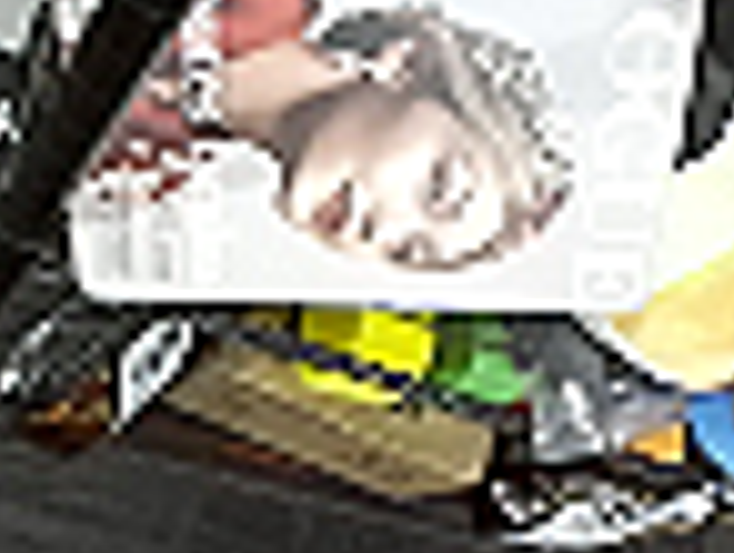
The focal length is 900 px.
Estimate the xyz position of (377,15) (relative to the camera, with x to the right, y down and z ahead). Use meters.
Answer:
(0.004, -0.102, 0.368)

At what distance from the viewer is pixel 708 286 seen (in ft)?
1.583

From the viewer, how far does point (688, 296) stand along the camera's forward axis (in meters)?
0.481

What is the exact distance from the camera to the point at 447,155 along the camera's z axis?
0.390 m

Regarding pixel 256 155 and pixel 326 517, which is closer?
pixel 256 155

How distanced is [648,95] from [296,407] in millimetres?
422

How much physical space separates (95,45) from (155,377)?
0.446 m

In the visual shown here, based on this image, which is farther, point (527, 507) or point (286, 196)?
point (527, 507)

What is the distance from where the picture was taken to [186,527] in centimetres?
96.4

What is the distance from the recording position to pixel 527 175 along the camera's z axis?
0.393 metres

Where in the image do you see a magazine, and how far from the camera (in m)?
(397,105), 0.381 m

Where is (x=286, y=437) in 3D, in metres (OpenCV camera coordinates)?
(-0.072, 0.145, 0.798)

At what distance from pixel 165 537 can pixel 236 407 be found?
0.273 meters

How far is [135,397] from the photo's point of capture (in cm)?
69.1

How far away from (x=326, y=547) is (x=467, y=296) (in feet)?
2.348

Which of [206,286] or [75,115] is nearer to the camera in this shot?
[75,115]

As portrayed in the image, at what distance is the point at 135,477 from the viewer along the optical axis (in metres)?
0.951

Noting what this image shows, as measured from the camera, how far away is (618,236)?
40.5 cm
